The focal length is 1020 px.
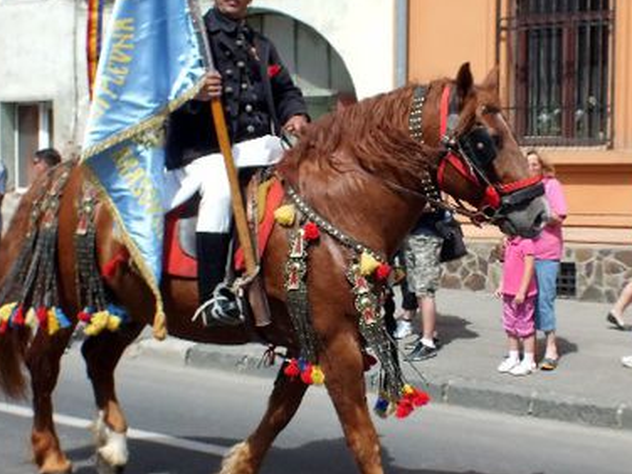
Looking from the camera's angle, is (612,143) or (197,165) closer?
(197,165)

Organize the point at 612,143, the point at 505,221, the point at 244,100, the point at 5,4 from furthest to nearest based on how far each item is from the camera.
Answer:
the point at 5,4 > the point at 612,143 > the point at 244,100 > the point at 505,221

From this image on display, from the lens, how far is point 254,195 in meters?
4.73

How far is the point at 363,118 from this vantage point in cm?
458

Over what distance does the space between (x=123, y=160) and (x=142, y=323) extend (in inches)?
36.0

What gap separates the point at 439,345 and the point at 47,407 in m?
4.64

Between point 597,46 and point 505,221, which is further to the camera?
point 597,46

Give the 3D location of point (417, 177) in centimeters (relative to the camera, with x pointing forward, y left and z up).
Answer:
(441, -44, 26)

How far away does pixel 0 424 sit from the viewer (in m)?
6.80

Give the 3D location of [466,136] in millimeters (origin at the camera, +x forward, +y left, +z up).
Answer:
(4290, -637, 424)

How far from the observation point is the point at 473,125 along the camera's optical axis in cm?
428

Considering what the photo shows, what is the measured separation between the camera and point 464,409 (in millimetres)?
7653

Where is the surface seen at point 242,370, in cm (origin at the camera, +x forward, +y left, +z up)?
(889, 62, -114)

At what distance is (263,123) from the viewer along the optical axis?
5.15 m

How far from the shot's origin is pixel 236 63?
5073mm

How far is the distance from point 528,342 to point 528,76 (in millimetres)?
5243

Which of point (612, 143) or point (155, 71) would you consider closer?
point (155, 71)

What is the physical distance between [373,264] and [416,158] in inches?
19.3

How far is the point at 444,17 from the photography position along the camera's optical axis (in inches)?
516

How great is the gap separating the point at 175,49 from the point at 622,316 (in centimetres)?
694

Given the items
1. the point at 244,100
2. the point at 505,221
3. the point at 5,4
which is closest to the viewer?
the point at 505,221

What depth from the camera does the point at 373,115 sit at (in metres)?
4.55

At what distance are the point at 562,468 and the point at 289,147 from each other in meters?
2.53
